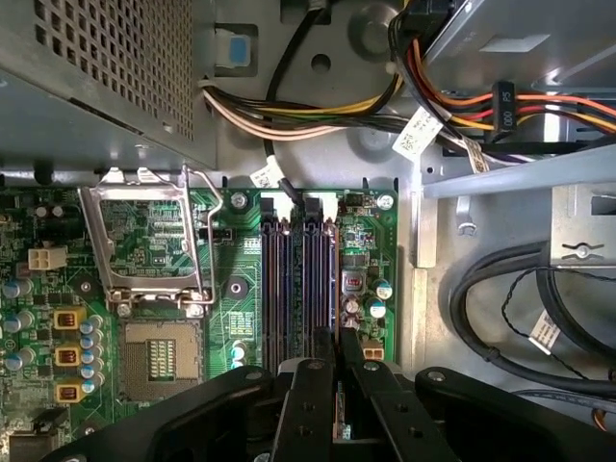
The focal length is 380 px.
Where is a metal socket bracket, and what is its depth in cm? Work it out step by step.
Pixel: (187, 289)
Edge pixels: (93, 242), (213, 238)
Apparent size = sqrt((213 - 93)^2 + (242 - 238)^2) = 120 px
True size: about 5.3 cm
Depth = focal length * true size / apparent size = 380 * 5.3 / 120 = 16.8 cm
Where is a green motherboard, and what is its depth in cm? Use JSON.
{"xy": [84, 363], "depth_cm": 18.8}
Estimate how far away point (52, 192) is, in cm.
18.3
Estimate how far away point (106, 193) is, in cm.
16.1
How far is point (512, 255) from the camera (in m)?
0.196
